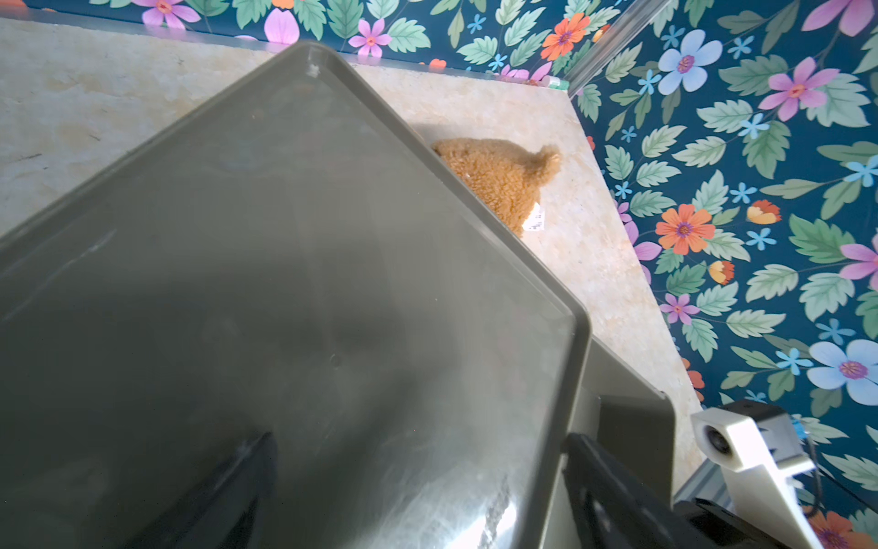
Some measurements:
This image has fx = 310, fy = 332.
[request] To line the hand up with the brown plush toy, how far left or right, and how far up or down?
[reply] Move 7.7 cm to the right and 3.7 cm up.
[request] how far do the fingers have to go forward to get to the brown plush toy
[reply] Around 24.4 cm to go.
